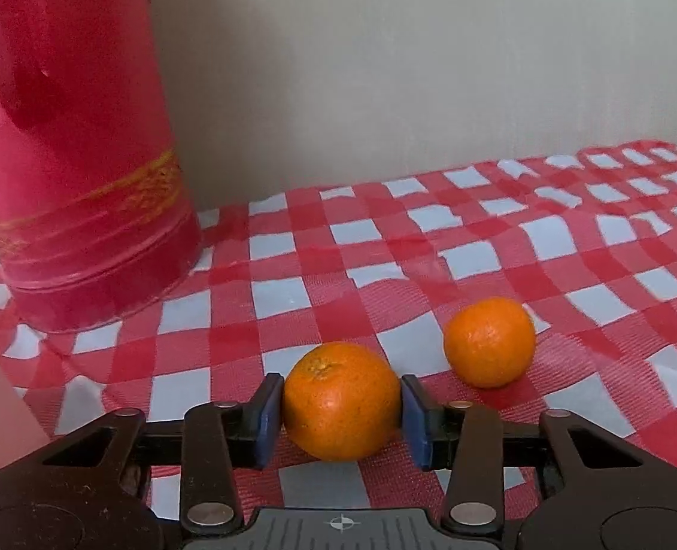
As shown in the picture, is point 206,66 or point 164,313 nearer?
point 164,313

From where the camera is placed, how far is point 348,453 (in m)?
0.13

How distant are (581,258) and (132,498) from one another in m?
0.27

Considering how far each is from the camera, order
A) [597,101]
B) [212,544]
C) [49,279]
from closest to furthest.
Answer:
[212,544]
[49,279]
[597,101]

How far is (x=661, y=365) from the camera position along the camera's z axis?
168mm

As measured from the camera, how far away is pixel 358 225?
306mm

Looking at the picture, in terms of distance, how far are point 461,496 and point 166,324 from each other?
0.20 meters

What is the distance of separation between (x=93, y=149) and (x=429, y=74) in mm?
279

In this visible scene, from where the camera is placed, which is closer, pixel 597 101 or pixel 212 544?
pixel 212 544

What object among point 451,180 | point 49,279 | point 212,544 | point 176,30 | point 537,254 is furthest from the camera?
point 451,180

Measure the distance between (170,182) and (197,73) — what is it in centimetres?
11.9

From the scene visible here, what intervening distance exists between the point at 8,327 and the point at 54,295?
65 millimetres

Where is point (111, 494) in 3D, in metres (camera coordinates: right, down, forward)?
(-0.038, 0.036, 0.061)

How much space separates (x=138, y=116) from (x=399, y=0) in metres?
0.23

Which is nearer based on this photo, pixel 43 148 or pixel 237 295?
pixel 43 148

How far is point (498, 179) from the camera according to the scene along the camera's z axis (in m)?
0.35

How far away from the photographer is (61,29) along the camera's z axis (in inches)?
6.34

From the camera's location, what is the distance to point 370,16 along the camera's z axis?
1.051 feet

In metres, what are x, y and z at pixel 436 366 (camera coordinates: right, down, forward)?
(0.043, 0.041, 0.193)

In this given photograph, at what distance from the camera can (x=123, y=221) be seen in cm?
22.9

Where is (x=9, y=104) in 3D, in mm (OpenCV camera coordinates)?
(-151, -78, 153)

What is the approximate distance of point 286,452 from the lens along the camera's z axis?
0.16 meters

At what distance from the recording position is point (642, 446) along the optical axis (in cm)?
14.0
